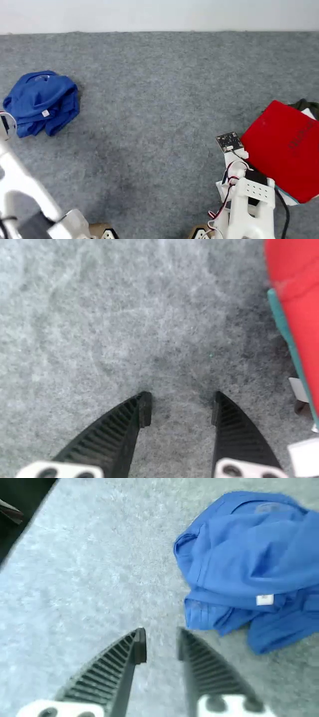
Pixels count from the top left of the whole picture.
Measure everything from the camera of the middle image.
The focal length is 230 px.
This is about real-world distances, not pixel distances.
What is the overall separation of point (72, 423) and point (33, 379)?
0.140ft

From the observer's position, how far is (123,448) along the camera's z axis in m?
0.093

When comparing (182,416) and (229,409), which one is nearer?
(229,409)

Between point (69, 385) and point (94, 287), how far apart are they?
2.75 inches

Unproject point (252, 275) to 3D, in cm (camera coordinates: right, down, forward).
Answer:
(5.7, -4.9, 13.6)

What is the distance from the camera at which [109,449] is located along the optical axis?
0.087 meters

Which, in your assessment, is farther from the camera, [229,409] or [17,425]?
[17,425]

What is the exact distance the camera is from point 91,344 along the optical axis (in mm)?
150

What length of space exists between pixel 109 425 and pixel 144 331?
0.218 feet

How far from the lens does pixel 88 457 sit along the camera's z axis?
0.080m

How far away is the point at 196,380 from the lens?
0.158 metres

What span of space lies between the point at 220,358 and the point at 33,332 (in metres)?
0.124

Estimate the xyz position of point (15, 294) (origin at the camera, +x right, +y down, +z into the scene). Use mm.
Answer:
(-87, -39, 140)

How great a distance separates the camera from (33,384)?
0.159 meters

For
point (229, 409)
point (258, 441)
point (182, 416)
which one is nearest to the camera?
point (258, 441)

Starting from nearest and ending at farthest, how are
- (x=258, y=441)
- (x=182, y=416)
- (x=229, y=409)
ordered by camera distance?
(x=258, y=441) → (x=229, y=409) → (x=182, y=416)

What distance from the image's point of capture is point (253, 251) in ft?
0.431

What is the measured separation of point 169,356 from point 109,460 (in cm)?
8.6

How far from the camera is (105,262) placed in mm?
134

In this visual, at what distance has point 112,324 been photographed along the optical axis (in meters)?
0.146

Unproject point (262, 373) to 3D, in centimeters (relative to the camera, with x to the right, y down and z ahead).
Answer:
(7.3, 1.2, 15.7)

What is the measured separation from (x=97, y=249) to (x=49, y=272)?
32mm
